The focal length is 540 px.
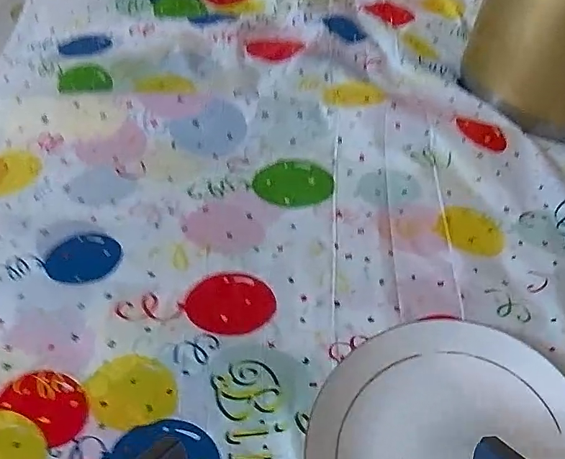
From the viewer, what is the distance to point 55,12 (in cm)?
47.4

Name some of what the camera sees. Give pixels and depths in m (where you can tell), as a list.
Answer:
- balloon-printed plastic birthday tablecloth [265,212]: 0.332 m
- thin dark ring [376,376]
- tall gold metal jug [553,18]: 0.362 m

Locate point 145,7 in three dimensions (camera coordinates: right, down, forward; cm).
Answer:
(-13.8, -22.4, 49.5)

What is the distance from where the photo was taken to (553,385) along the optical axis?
26.2 cm

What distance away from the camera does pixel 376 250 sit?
1.047ft

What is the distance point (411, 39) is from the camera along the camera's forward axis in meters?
0.49

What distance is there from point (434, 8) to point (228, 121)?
0.28 metres

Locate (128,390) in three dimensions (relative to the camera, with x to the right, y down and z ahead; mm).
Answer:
(-76, 76, 247)

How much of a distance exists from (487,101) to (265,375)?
1.045 feet

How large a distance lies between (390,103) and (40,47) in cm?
31.9

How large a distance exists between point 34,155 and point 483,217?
313 mm

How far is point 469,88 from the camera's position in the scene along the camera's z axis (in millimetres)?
455

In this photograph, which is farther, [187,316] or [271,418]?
[187,316]

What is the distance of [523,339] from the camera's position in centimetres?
28.5

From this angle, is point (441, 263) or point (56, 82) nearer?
point (441, 263)

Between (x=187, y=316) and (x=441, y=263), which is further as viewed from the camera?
(x=441, y=263)

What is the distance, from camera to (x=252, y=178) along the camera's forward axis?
0.35 m

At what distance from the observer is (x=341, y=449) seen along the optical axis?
0.772ft
